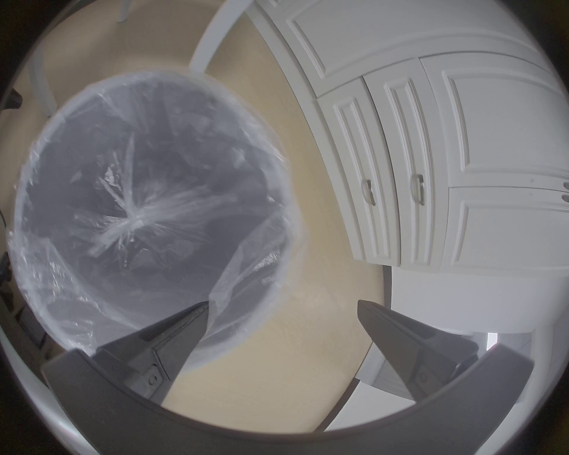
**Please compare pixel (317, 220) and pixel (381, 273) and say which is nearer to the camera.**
pixel (317, 220)

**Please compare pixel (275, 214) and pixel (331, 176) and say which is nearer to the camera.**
pixel (275, 214)

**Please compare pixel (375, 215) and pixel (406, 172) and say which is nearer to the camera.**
pixel (406, 172)

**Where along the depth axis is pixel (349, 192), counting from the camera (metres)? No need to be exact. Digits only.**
0.62

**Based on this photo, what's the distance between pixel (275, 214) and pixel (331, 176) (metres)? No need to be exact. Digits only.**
0.57

